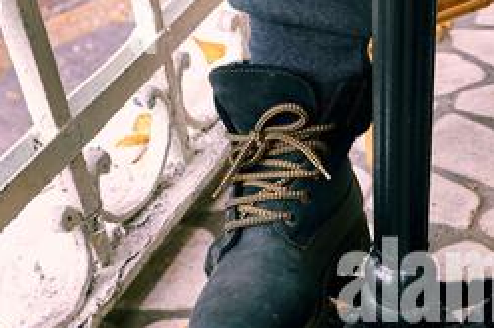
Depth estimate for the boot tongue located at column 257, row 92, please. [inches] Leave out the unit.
45.9
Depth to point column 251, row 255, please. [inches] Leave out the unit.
46.4
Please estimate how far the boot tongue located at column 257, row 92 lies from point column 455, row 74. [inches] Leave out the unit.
24.2
